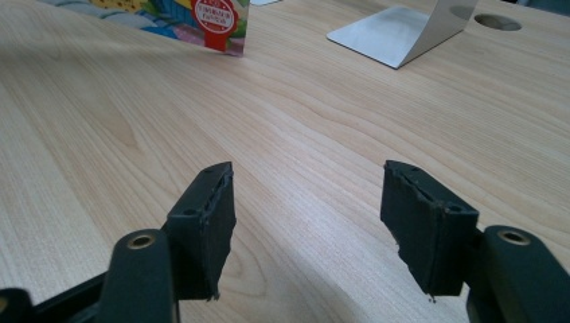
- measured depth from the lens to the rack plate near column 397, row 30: 30.3 centimeters
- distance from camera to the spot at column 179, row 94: 21.6 centimeters
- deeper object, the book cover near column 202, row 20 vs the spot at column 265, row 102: The book cover near column 202, row 20
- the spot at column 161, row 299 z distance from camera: 4.9 centimeters
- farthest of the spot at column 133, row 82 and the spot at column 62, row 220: The spot at column 133, row 82
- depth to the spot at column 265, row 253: 13.4 centimeters
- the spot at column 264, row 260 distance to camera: 13.2 centimeters
